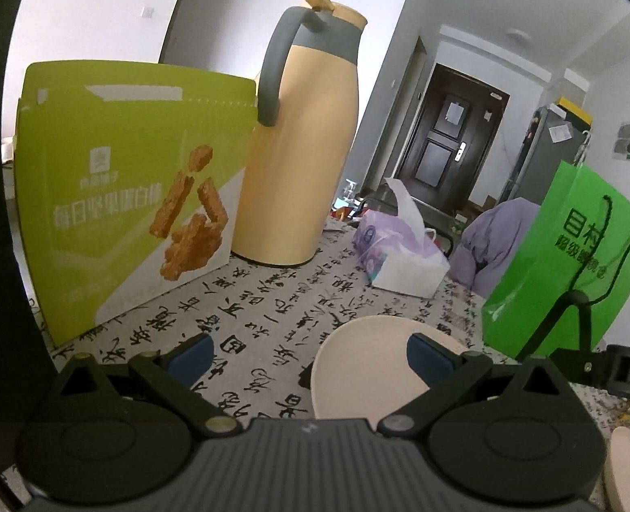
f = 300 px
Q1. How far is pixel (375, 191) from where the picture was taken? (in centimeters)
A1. Approx. 423.6 centimeters

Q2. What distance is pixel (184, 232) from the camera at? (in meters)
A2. Approx. 0.260 meters

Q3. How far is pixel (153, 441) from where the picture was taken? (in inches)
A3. Approx. 1.8 inches

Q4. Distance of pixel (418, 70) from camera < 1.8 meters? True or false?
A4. False

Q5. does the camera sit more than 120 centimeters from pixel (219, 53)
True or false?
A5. True

